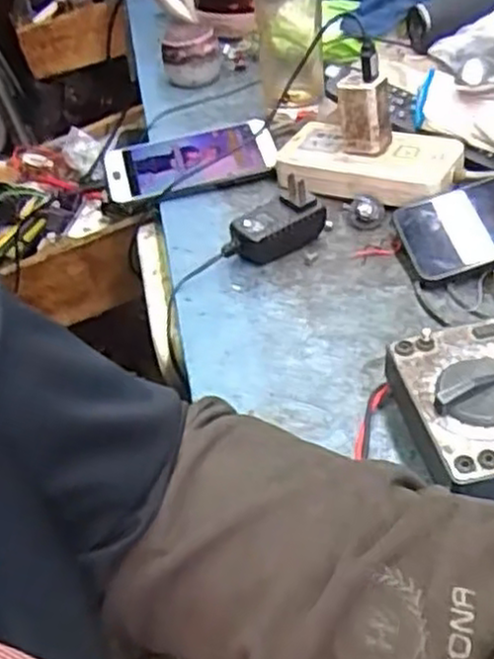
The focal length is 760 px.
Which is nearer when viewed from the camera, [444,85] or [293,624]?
[293,624]

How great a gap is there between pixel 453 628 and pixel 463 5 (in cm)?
68.6

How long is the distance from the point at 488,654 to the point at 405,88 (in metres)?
0.540

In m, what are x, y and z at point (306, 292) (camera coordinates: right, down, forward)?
(0.045, -0.027, 0.563)

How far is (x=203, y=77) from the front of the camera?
2.779 feet

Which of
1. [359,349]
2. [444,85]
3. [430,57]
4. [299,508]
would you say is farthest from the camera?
[430,57]

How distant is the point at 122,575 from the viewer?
0.326m

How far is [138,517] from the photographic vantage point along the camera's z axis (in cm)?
32.3

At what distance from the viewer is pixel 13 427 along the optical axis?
27.8cm

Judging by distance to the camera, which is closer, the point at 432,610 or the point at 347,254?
the point at 432,610

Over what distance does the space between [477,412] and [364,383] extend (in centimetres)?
9.8

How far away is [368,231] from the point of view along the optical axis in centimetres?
61.4

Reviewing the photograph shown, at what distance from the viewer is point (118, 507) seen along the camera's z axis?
1.049 feet

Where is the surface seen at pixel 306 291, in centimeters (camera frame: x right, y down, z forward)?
(4.5, -2.8, 56.5)

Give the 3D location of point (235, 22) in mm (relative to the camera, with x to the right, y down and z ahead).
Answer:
(-12, -371, 930)

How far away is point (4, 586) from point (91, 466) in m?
0.062

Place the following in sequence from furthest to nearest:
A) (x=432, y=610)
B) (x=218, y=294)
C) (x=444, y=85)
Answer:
(x=444, y=85) → (x=218, y=294) → (x=432, y=610)

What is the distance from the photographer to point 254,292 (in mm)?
570

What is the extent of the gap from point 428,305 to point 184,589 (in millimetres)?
299

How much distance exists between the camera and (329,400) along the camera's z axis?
0.479 m

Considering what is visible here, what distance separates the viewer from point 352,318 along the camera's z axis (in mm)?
536

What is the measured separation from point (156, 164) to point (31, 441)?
18.13 inches
